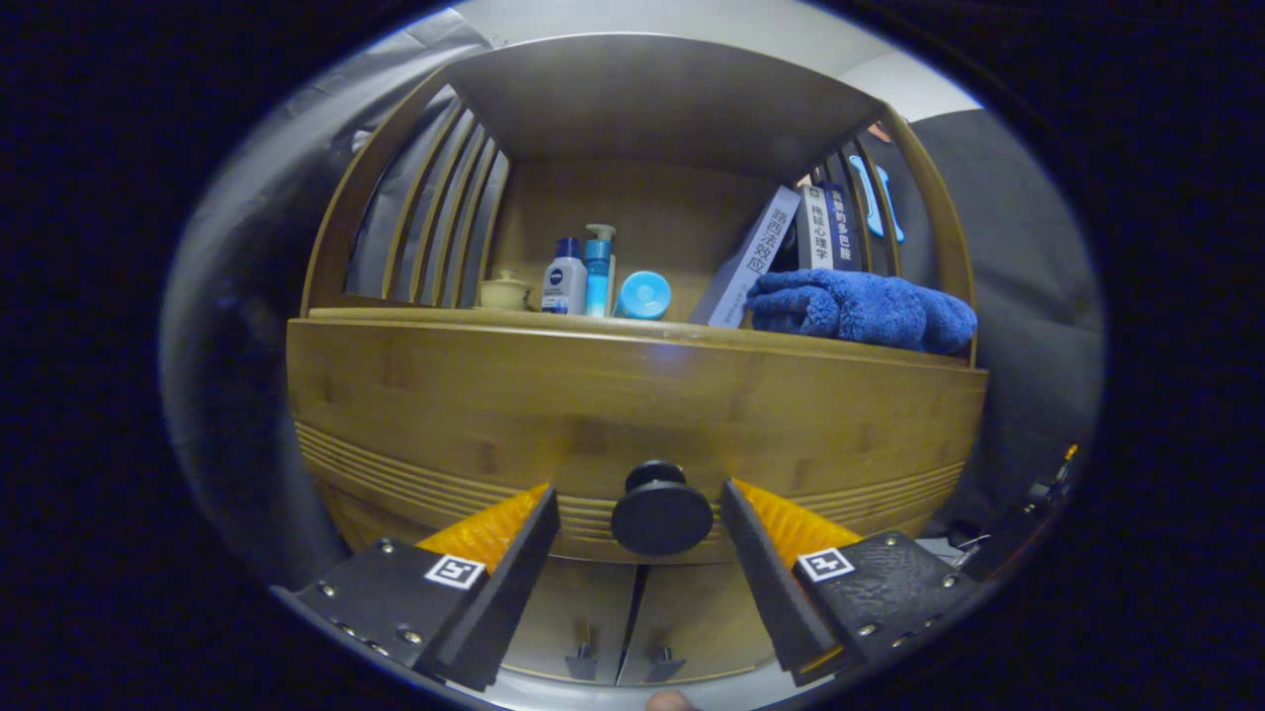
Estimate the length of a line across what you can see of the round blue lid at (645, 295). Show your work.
Actual span: about 3.0 cm
Edge pixels: (619, 292), (670, 298)
Span in pixels = sqrt((670 - 619)^2 + (298 - 292)^2) = 51 px
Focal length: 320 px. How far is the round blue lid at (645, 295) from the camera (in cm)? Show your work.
Distance from the camera = focal length * actual span / span in pixels = 320 * 3.0 / 51 = 18.8 cm
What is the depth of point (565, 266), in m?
0.385
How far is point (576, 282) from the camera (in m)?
0.391
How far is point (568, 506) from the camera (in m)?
0.137
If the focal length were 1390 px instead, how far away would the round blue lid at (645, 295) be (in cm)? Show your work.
Distance from the camera = focal length * actual span / span in pixels = 1390 * 3.0 / 51 = 81.8 cm
